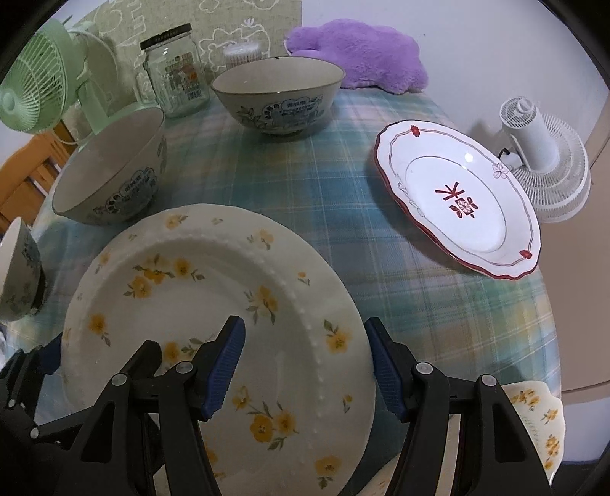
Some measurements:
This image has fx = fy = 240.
Seen from the camera, point (364, 439) lies at a depth of 8.0 centimeters.
Point (246, 90) is more remote from the camera than point (233, 221) by 6.3 centimeters.
The camera's distance to point (375, 66) comes out to 24.2 centimeters.
